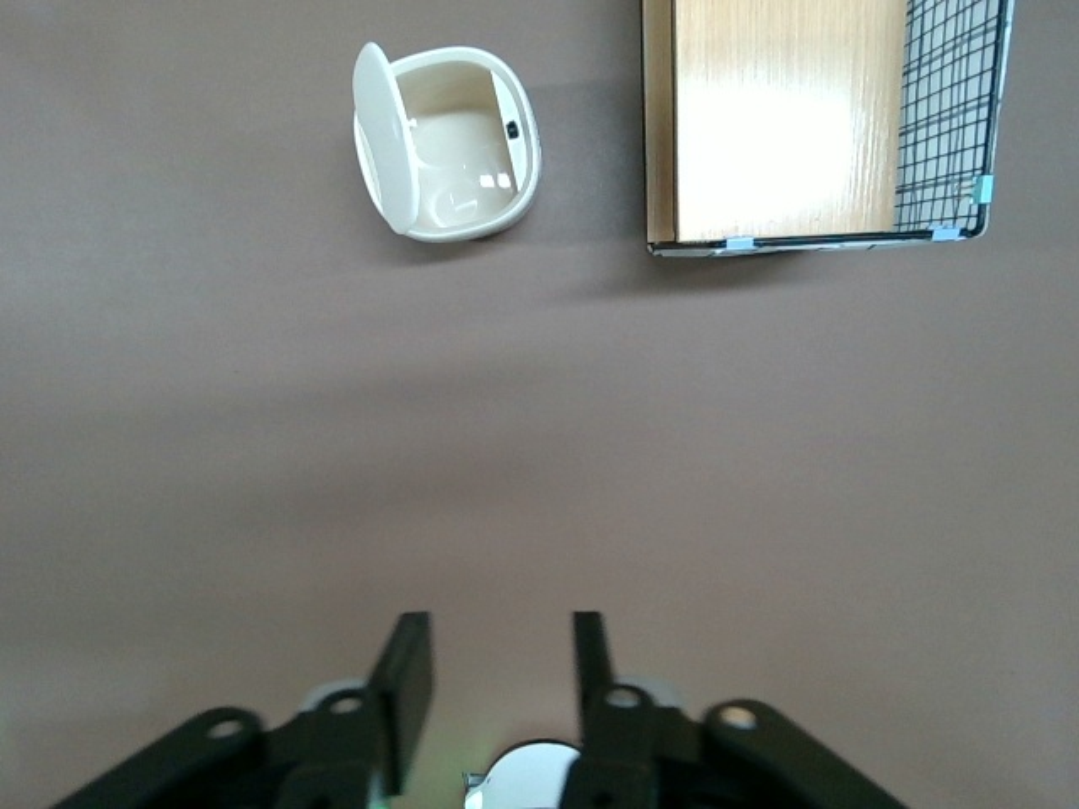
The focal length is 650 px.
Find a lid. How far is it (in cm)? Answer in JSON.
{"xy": [376, 93], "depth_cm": 42.6}
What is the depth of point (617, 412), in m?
0.662
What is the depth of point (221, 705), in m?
0.741
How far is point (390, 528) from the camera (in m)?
0.692
